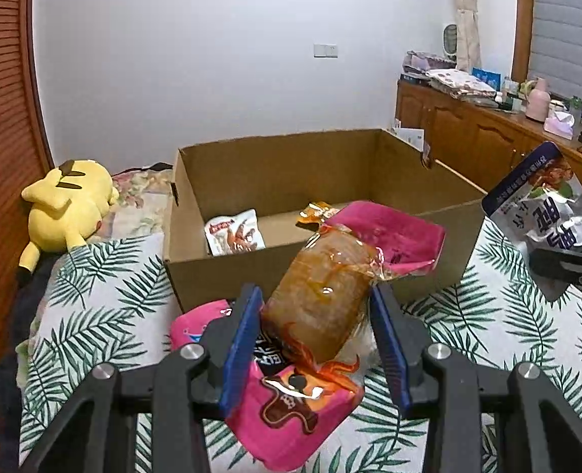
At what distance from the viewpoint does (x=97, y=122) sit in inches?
64.30

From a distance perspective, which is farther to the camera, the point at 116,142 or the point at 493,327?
the point at 116,142

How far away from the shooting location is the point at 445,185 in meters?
0.333

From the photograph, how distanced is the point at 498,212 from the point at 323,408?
0.534 feet

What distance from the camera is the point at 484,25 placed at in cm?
142.5

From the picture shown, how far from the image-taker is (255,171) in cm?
42.6

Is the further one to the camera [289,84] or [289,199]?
[289,84]

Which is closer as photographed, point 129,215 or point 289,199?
point 289,199

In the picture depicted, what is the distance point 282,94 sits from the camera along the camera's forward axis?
6.264 ft

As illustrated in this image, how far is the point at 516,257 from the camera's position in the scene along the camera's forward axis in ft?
1.211

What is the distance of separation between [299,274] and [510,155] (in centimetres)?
161.4

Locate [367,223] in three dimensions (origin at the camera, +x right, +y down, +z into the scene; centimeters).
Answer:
(3.4, -0.6, 13.7)

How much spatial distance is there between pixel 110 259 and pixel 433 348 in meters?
0.429

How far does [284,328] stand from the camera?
0.363 feet

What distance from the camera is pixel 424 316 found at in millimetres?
307

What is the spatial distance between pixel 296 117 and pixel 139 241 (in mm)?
1830

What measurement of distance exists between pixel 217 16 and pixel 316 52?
0.695 m

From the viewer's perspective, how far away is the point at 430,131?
1.827m

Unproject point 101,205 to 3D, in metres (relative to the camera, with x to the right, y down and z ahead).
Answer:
(-0.636, -0.090, 0.895)

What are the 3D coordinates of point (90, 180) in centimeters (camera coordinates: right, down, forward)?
(-68.0, -17.0, 87.4)

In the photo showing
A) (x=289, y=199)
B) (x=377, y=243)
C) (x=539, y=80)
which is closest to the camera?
(x=377, y=243)

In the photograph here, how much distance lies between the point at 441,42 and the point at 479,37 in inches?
17.29

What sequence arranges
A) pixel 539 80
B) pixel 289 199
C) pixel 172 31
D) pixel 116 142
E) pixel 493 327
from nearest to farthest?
1. pixel 493 327
2. pixel 289 199
3. pixel 539 80
4. pixel 172 31
5. pixel 116 142
